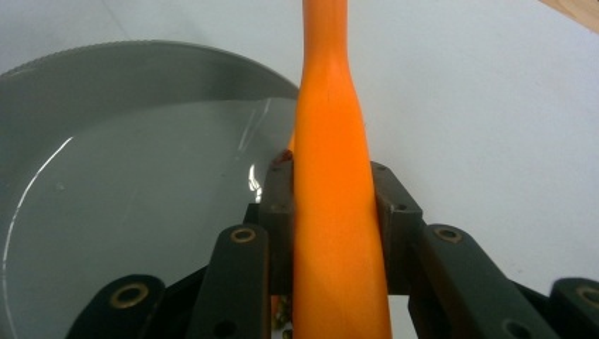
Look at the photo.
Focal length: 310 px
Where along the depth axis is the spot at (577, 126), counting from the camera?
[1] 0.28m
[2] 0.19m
[2] 0.19m

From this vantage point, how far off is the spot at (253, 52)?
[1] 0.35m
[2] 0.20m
[2] 0.20m

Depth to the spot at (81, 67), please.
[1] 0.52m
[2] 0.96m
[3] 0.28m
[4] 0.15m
[4] 0.15m

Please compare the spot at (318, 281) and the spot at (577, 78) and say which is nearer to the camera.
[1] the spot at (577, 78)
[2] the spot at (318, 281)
[2] the spot at (318, 281)

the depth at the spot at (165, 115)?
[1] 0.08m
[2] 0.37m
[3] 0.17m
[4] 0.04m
[3] 0.17m

